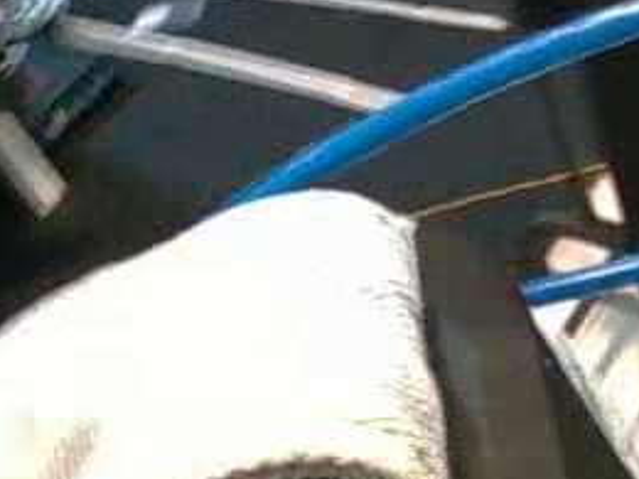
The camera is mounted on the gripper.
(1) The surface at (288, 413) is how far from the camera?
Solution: 0.065 meters
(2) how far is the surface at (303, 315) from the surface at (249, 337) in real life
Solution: 0.004 meters
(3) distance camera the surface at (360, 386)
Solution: 0.068 meters
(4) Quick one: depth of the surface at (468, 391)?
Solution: 0.071 meters
